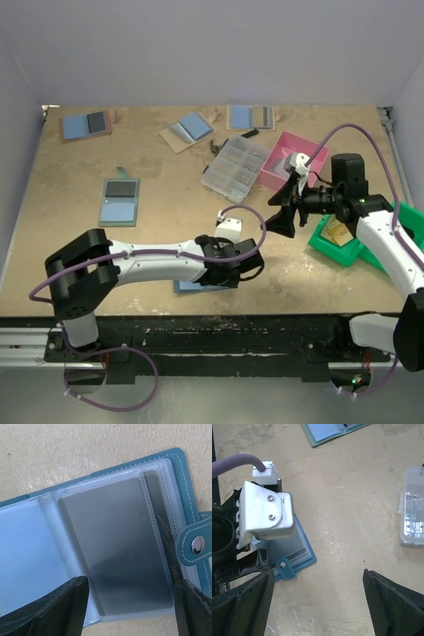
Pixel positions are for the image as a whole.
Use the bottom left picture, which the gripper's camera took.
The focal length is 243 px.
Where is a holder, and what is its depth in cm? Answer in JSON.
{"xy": [14, 547], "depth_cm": 16.5}
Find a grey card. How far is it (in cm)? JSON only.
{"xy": [118, 542], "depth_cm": 16.1}
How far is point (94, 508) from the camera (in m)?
0.16
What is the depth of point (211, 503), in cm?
15.5
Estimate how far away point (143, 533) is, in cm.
15.7
